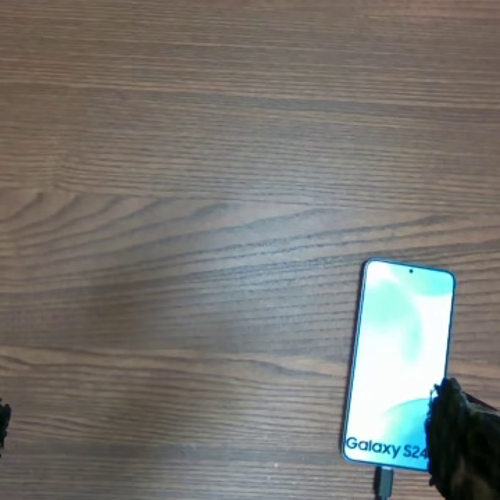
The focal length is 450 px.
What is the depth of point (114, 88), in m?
0.372
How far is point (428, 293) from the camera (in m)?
0.360
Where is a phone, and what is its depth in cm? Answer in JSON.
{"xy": [407, 293], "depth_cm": 36.0}
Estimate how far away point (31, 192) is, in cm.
35.9
